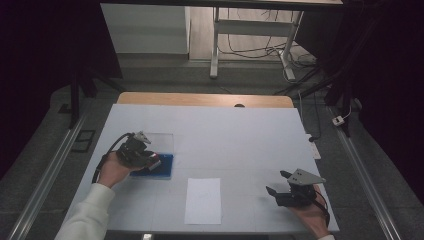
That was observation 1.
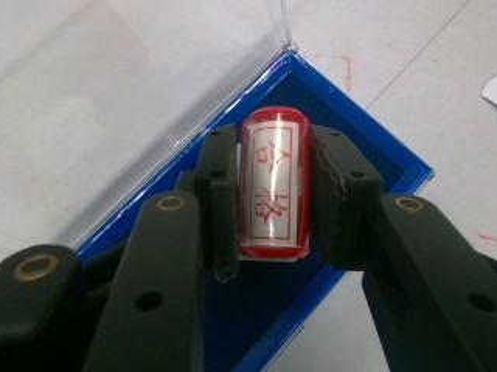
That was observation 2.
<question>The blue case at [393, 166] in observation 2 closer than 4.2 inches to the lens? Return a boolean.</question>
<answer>false</answer>
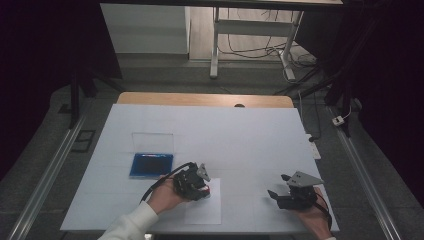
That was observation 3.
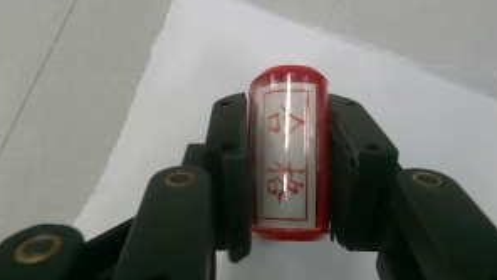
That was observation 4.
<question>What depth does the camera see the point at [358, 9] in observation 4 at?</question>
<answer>Its depth is about 5.6 inches.</answer>
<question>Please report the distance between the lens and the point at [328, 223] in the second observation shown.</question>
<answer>3.5 inches or so.</answer>
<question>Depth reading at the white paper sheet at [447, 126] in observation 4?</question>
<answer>That's 5.3 inches.</answer>
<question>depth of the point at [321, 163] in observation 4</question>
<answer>That's 3.9 inches.</answer>
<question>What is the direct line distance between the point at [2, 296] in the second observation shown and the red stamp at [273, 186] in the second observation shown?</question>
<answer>2.7 inches or so.</answer>
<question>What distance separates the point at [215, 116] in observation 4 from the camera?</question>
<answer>Roughly 4.0 inches from the viewpoint.</answer>
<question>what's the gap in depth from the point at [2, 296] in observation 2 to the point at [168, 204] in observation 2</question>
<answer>About 1.1 inches further away.</answer>
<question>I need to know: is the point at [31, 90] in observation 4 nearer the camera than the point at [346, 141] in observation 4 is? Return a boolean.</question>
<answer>false</answer>
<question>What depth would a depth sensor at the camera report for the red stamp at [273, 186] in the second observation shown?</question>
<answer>4.0 inches, roughly.</answer>
